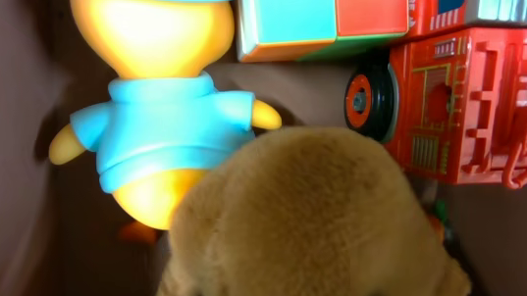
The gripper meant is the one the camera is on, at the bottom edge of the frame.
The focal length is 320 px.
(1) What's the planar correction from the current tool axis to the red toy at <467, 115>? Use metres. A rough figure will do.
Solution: right 0.06, up 0.05
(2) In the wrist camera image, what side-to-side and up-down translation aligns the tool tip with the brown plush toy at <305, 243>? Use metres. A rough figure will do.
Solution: right 0.00, up 0.03
